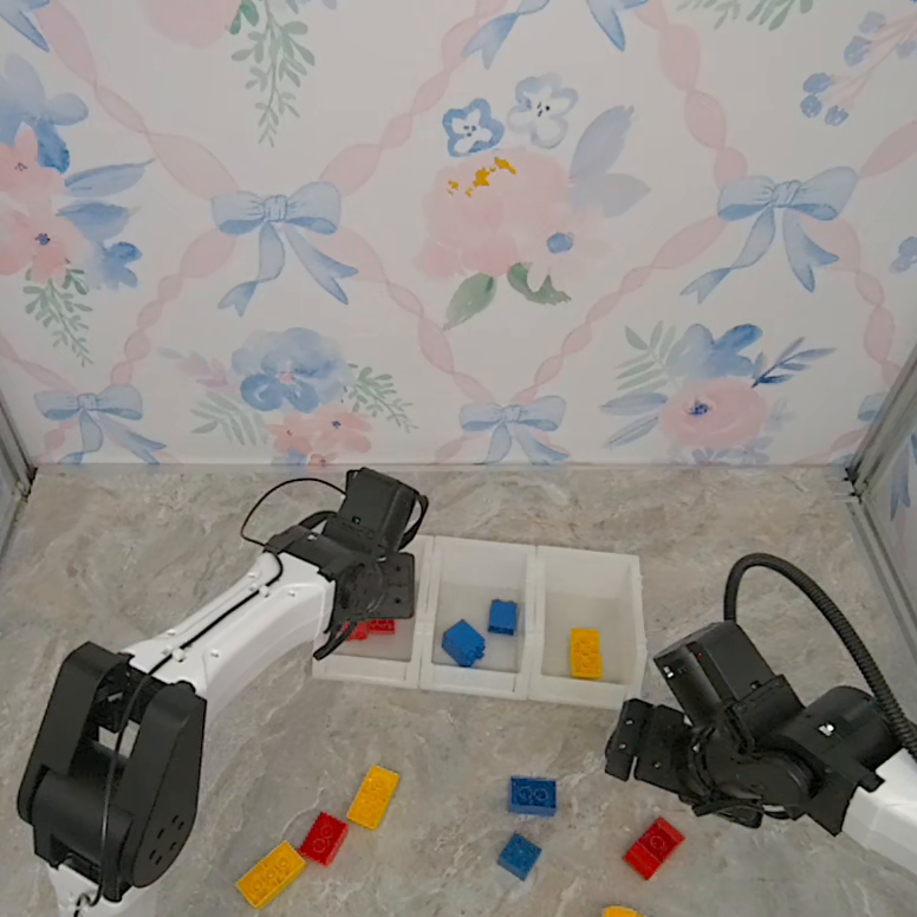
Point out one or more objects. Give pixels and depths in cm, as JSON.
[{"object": "yellow curved lego brick", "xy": [587, 649], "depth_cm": 102.7}, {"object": "blue flat lego brick", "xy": [528, 797], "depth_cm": 91.4}, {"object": "white middle plastic bin", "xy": [481, 596], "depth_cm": 108.8}, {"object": "small blue lego cube", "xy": [520, 856], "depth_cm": 87.3}, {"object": "yellow lego brick", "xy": [374, 799], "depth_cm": 91.1}, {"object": "yellow lego brick", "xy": [260, 884], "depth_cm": 85.6}]
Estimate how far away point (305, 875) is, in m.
0.879
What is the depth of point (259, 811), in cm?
92.7
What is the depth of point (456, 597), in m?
1.089
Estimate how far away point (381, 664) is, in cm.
98.0
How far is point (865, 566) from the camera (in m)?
1.140
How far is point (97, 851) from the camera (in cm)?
51.7
